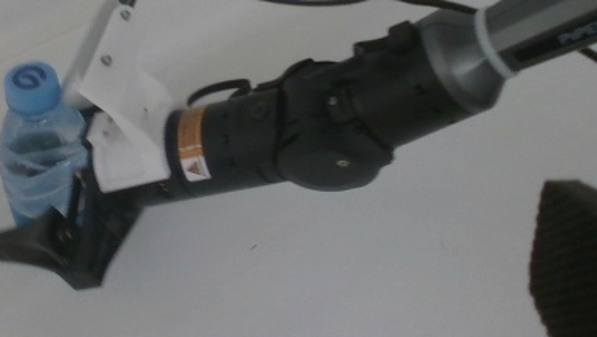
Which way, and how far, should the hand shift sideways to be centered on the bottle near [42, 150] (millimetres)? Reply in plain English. Measured sideways from the fingers, the position of the bottle near [42, 150] is 121 mm left.
